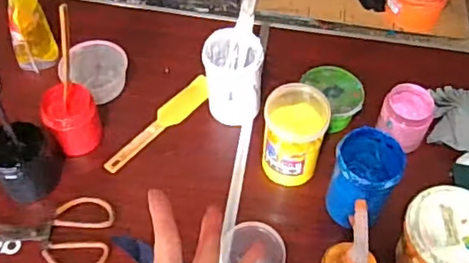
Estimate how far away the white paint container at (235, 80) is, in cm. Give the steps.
Edge pixels: (235, 29), (217, 121)
True size ≈ 16.2 cm
Apparent size = √((235 - 217)² + (121 - 29)²) = 94 px
Focal length ≈ 560 px
Depth = focal length · true size / apparent size = 560 · 16.2 / 94 = 96.5 cm
